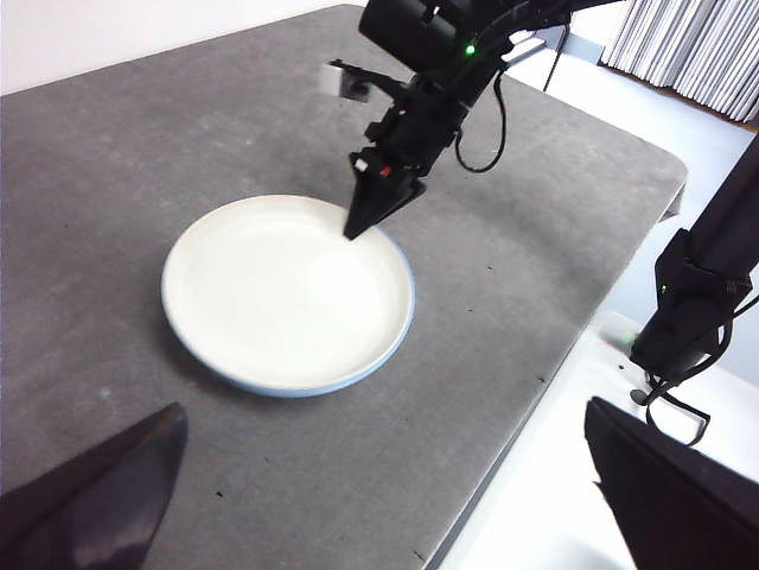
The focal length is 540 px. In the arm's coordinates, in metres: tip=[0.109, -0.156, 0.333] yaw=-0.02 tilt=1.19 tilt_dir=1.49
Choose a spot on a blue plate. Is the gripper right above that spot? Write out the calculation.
Blue plate: pixel (397, 337)
Spot straight below the gripper: below the image
Offset right in the image ≈ 0.042 m
Offset up in the image ≈ 0.262 m
Image right, in the arm's axes = (cos(yaw), sin(yaw)) = (cos(-0.02), sin(-0.02)) = (1.000, -0.020)
Image up, in the arm's axes = (-sin(yaw), cos(yaw)) = (0.020, 1.000)
Move = offset right × image right + offset up × image up = 0.042 × (1.000, -0.020) + 0.262 × (0.020, 1.000) = (0.047, 0.261) m
New position = tip + move = (0.109, -0.156) + (0.047, 0.261) = (0.156, 0.105) m
Length of the move = √(0.047² + 0.261²) = 0.265 m
Lined up (within 0.02 m)? 0.265 ≥ 0.02, so no
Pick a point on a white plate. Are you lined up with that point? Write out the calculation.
White plate: pixel (279, 291)
Spot straight below the gripper: below the image
Offset right in the image ≈ -0.073 m
Offset up in the image ≈ 0.306 m
Image right, in the arm's axes = (cos(yaw), sin(yaw)) = (cos(-0.02), sin(-0.02)) = (1.000, -0.020)
Image up, in the arm's axes = (-sin(yaw), cos(yaw)) = (0.020, 1.000)
Move = offset right × image right + offset up × image up = -0.073 × (1.000, -0.020) + 0.306 × (0.020, 1.000) = (-0.067, 0.307) m
New position = tip + move = (0.109, -0.156) + (-0.067, 0.307) = (0.042, 0.151) m
Length of the move = √((-0.067)² + 0.307²) = 0.314 m
Lined up (within 0.02 m)? 0.314 ≥ 0.02, so no
